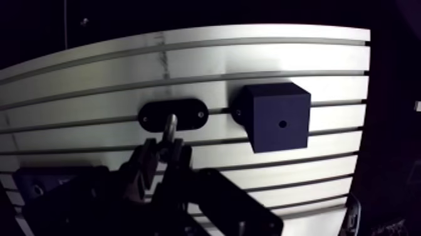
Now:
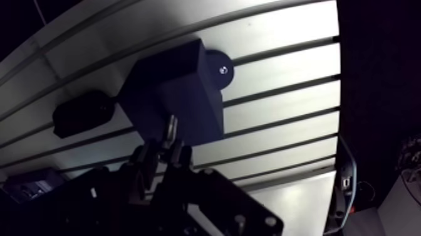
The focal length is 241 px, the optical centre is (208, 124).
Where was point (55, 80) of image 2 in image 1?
[162, 77]
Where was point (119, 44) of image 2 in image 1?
[237, 69]
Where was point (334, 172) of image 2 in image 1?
[344, 209]
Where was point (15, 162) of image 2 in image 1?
[43, 152]
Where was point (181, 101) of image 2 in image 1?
[293, 112]
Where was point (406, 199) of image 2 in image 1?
out of view
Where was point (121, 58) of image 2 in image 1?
[232, 79]
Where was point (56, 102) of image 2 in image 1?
[150, 98]
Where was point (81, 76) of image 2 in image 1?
[190, 83]
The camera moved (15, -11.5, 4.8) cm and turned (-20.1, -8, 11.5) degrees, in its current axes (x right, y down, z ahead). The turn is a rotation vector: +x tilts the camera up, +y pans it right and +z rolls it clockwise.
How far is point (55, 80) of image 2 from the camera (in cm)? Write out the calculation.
Match in image 1: (162, 77)
Lens distortion: too large to triangulate
Depth ≈ 25.6 cm
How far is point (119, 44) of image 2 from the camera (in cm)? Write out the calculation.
Match in image 1: (237, 69)
Lens distortion: too large to triangulate
Depth ≈ 23.2 cm
